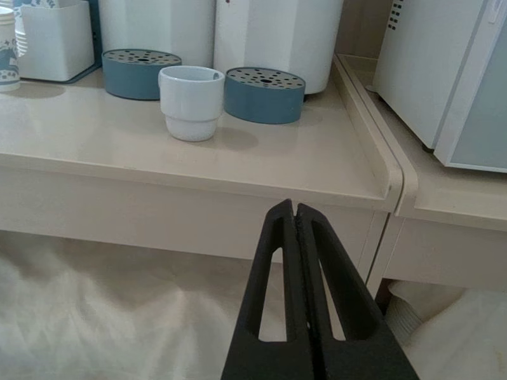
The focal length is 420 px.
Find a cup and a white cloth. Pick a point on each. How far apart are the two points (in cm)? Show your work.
Cup: pixel (192, 84), depth ≈ 45.7 cm
White cloth: pixel (76, 329), depth ≈ 69.8 cm
Difference in the image plane ≈ 40.4 cm
Depth difference = 69.8 - 45.7 = 24.1 cm
Straight-line distance = √(difference in the image plane² + depth difference²) = √(40.4² + 24.1²) = 47.0 cm
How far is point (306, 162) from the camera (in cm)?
48.9
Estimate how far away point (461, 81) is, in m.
0.479
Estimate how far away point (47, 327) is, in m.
0.702
